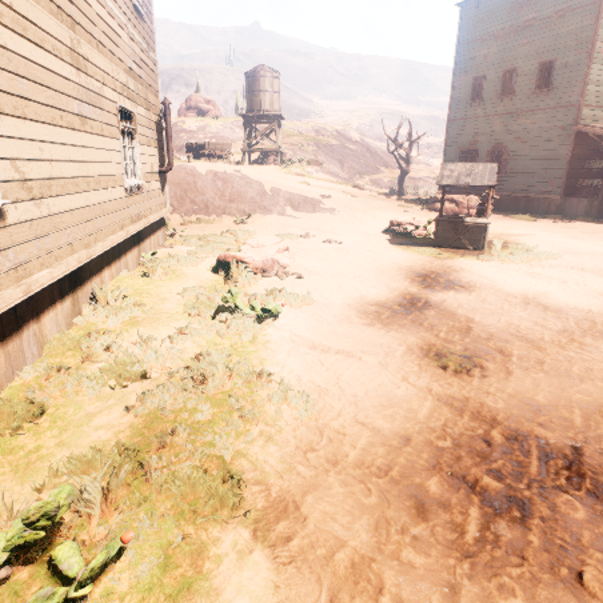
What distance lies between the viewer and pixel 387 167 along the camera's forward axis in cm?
5131

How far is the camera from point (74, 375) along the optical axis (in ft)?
14.3

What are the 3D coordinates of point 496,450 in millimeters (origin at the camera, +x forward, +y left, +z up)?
(3610, -1618, -1241)

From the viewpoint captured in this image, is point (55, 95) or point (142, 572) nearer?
point (142, 572)

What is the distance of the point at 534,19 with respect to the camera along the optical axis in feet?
70.3

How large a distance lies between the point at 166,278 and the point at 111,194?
196 centimetres

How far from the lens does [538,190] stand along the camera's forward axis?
22.2 meters

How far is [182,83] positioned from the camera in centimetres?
7329

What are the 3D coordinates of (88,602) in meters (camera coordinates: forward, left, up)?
(2.13, 1.10, -1.55)

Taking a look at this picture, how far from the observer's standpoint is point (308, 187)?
76.9 ft

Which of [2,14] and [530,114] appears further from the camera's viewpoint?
[530,114]

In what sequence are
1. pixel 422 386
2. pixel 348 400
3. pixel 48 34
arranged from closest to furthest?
pixel 348 400, pixel 422 386, pixel 48 34

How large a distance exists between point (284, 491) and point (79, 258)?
4478 mm

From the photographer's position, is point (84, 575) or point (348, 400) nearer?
point (84, 575)

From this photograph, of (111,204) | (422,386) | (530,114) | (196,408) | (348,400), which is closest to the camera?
(196,408)

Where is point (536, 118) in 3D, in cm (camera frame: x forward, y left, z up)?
(2186, -1162, 909)

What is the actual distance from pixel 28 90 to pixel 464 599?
6103mm

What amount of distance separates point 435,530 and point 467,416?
1528mm

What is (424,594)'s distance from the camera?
236 cm

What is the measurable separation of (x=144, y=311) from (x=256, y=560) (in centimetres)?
498

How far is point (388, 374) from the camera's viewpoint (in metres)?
4.88

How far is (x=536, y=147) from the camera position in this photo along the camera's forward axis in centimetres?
2203

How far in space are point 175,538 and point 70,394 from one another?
2.23m
